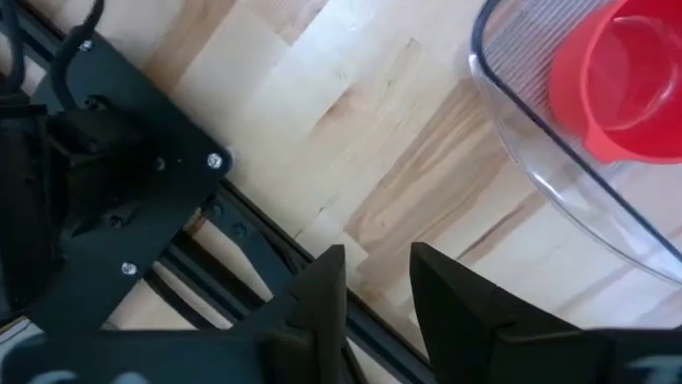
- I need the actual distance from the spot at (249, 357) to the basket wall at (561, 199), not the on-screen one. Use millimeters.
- About 249 mm apart.
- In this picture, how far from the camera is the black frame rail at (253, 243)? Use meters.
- Around 0.232 m.
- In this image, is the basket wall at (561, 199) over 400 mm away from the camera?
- No.
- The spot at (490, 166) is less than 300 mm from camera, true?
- Yes.
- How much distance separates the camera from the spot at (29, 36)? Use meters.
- It's roughly 0.228 m from the lens.
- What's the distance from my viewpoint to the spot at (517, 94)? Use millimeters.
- Roughly 218 mm from the viewpoint.
